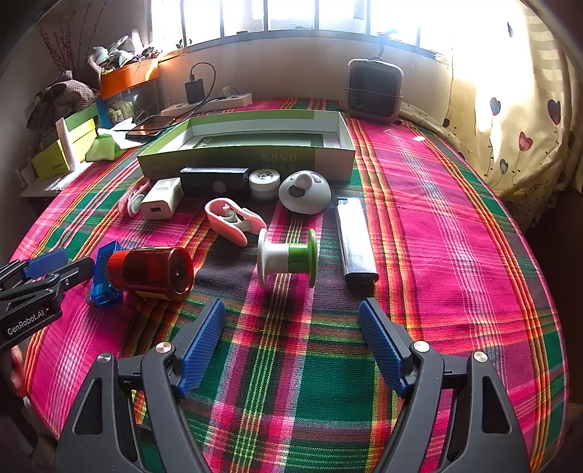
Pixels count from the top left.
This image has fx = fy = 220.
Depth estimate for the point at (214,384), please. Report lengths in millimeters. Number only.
91
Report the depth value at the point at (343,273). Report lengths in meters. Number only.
0.138
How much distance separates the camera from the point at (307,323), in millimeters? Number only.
115
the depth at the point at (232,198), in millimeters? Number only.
190
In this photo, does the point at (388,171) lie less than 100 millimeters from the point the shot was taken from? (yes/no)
no
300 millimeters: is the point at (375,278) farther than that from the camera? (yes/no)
no
